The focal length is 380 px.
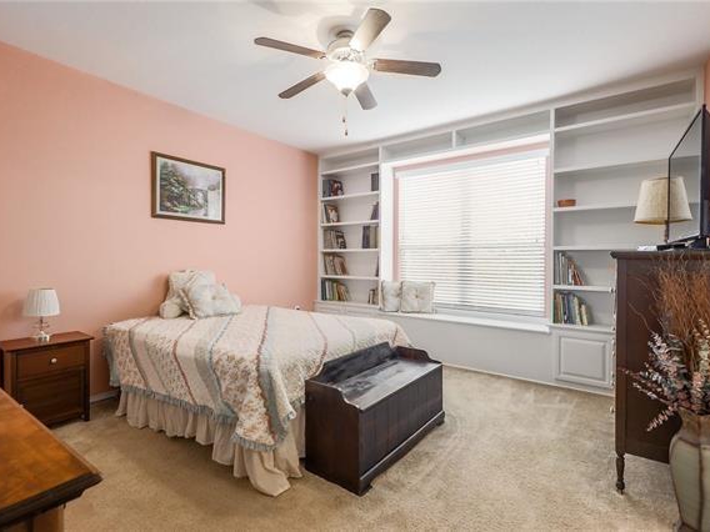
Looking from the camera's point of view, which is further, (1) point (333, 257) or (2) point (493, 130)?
(1) point (333, 257)

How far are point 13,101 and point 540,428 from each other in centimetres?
429

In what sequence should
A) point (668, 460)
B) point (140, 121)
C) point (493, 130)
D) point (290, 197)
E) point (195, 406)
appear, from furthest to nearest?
1. point (290, 197)
2. point (493, 130)
3. point (140, 121)
4. point (195, 406)
5. point (668, 460)

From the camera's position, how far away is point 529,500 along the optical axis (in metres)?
1.83

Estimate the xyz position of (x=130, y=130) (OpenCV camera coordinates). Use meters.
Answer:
(-1.93, -1.17, 3.19)

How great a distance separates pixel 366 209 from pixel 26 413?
4.30m

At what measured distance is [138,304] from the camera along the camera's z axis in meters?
3.27

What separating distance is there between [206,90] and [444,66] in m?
1.97

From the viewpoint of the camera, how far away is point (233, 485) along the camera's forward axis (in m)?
1.92

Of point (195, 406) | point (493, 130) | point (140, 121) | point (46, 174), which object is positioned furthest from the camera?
point (493, 130)

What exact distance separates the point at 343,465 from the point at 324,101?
2935 millimetres

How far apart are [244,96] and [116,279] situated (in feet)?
6.30

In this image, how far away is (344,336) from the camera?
2521mm

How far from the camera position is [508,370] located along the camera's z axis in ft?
12.0

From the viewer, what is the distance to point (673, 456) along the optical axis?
160 centimetres

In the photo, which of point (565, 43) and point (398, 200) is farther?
point (398, 200)

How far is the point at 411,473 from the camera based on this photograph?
204 centimetres

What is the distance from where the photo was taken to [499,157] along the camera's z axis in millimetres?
4096

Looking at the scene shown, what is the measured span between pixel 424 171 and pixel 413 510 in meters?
3.74

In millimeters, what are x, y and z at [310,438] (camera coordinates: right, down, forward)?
(-247, 950, 2058)

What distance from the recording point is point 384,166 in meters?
4.68

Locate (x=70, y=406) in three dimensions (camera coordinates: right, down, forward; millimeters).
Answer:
(-1970, 972, 2556)

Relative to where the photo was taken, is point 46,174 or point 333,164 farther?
point 333,164
